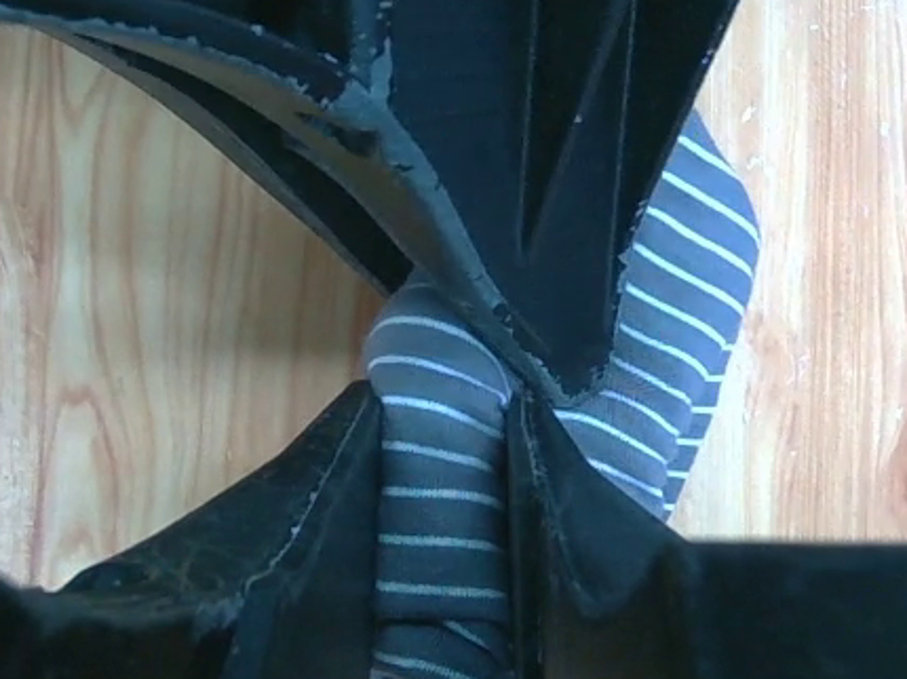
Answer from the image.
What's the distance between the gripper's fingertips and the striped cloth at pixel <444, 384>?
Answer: about 0.7 inches
